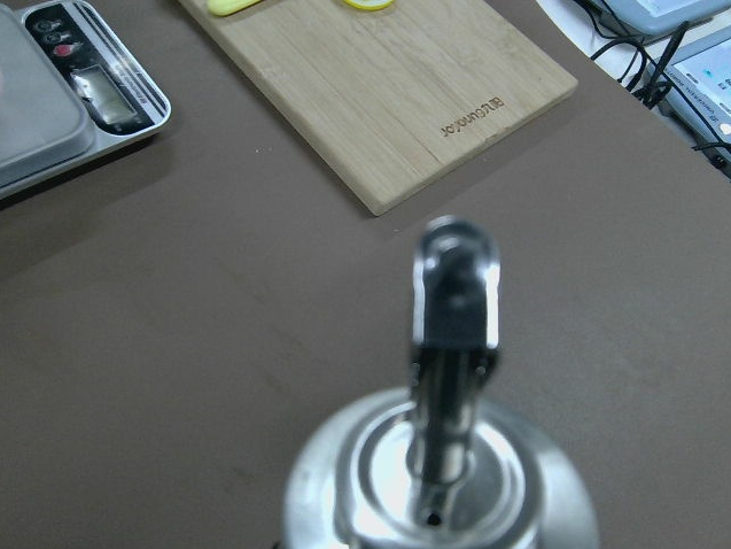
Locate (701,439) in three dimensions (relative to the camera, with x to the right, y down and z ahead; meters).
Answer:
(0.221, 0.108, 0.347)

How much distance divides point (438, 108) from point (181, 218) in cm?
21.5

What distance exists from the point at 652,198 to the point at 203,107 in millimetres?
368

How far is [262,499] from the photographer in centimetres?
28.7

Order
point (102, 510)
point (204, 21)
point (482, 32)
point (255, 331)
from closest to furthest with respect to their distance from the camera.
point (102, 510) → point (255, 331) → point (204, 21) → point (482, 32)

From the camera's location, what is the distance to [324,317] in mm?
341

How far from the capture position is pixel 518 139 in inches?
17.47

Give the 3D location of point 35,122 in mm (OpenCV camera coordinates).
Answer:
(-205, -94, 328)

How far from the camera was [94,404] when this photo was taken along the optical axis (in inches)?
11.57

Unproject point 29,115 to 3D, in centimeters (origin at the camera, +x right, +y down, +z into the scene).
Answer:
(-20.9, -9.9, 32.9)

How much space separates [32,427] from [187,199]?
6.52 inches

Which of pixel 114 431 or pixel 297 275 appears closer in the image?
pixel 114 431

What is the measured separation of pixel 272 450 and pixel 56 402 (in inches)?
4.76

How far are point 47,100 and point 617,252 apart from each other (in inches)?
16.26

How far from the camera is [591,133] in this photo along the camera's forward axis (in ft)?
1.516

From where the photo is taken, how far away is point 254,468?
0.293 meters

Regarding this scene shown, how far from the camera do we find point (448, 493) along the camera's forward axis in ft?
0.532

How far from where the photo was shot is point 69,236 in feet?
1.104

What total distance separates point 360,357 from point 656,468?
0.199m

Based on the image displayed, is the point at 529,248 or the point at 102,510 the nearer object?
the point at 102,510

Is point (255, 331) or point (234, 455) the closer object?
point (234, 455)

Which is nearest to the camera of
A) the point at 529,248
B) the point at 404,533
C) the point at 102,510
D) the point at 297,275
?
the point at 404,533

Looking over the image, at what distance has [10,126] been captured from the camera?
32.2cm
